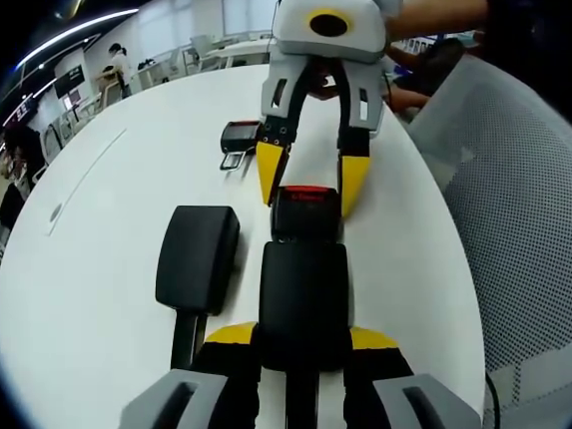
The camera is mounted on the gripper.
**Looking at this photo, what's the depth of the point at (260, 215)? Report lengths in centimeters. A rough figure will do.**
18 centimeters.

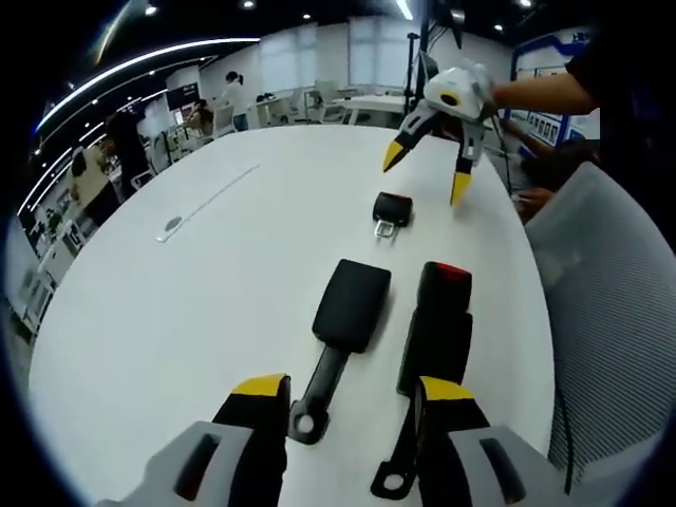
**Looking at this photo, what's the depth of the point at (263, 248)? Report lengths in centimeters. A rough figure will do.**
26 centimeters.

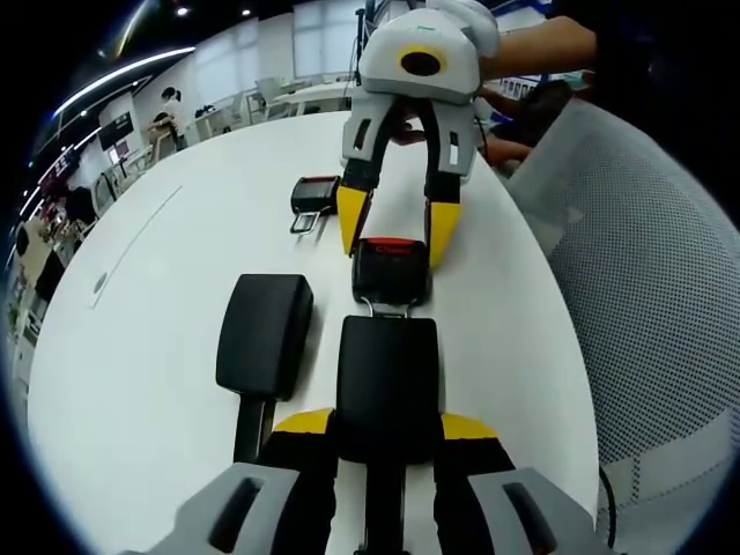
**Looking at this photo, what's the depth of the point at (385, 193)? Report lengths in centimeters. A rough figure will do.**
26 centimeters.

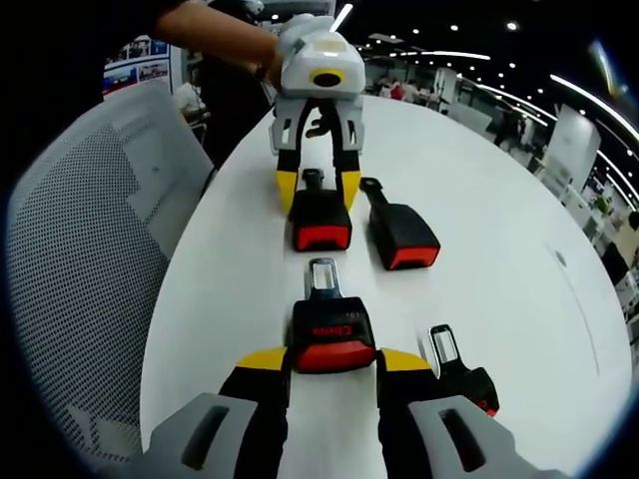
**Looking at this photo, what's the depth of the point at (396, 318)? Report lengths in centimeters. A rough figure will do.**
16 centimeters.

